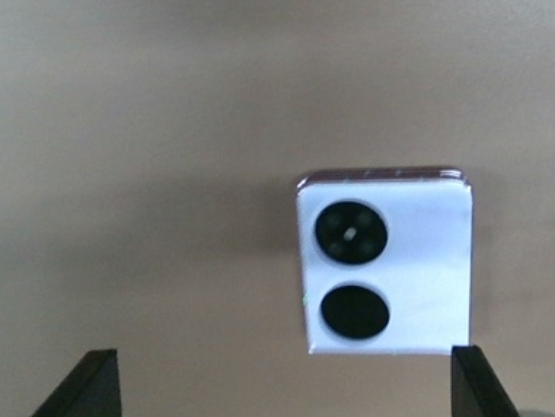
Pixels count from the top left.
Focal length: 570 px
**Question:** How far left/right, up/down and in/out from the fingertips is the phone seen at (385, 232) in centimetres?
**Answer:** 3.9 cm to the right, 1.4 cm up, 8.7 cm forward

